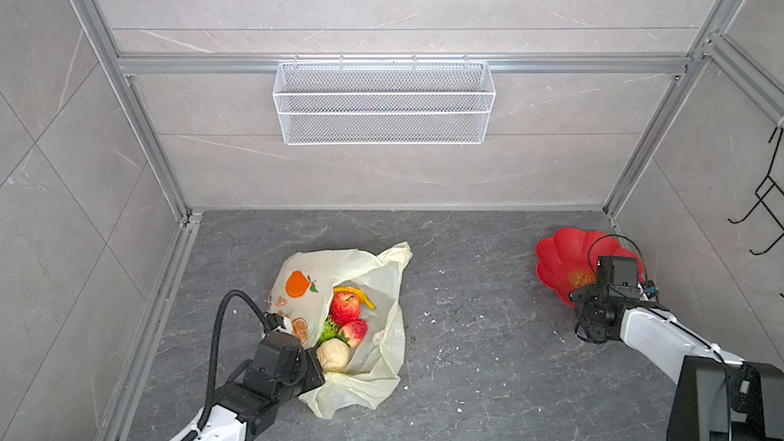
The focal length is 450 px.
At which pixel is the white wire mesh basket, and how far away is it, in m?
(353, 108), 0.954 m
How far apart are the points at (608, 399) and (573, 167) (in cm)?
57.5
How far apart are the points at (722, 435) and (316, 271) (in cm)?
65.0
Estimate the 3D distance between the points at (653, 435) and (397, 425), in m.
0.486
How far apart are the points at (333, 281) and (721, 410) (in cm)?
57.3
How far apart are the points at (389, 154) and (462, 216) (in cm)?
26.4
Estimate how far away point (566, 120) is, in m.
1.051
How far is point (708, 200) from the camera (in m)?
0.936
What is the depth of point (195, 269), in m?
1.114
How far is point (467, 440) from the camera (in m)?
0.853
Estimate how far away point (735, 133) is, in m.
0.861
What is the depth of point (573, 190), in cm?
121.9
